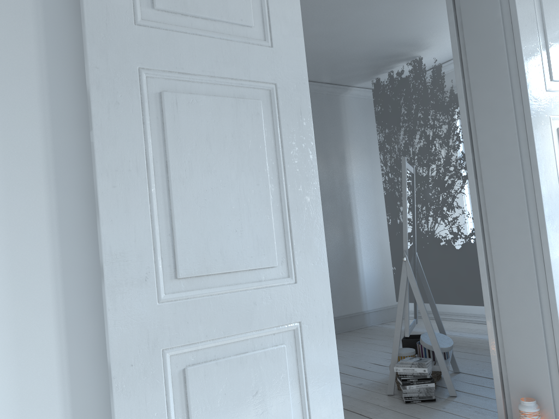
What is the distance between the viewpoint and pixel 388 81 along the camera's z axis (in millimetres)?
5362

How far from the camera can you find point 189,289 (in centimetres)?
126

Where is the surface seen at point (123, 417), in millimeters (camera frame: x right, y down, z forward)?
(-364, 465, 1131)

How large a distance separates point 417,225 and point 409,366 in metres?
2.47

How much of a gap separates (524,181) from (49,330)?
209 cm

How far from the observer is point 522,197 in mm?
2281

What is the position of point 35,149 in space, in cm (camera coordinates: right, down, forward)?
(-58, -17, 116)

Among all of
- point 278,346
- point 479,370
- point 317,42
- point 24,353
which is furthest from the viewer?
point 317,42

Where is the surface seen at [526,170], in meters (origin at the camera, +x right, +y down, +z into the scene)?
(1.16, -0.23, 2.27)

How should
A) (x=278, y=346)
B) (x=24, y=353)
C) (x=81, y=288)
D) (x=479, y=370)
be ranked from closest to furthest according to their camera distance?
(x=24, y=353)
(x=81, y=288)
(x=278, y=346)
(x=479, y=370)

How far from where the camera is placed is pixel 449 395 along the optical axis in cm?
295

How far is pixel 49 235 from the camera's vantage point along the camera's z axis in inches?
45.5

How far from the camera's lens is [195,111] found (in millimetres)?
1313

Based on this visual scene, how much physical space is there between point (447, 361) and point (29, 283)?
2.63 metres

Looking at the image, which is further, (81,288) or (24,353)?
(81,288)

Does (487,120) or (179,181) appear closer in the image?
(179,181)

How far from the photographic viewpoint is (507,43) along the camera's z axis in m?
2.32

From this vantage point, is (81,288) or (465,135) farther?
(465,135)

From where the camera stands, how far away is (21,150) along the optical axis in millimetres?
1145

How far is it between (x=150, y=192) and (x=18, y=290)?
375 mm

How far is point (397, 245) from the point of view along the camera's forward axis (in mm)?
5377

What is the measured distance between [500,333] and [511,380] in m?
0.23

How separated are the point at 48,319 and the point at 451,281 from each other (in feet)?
14.1
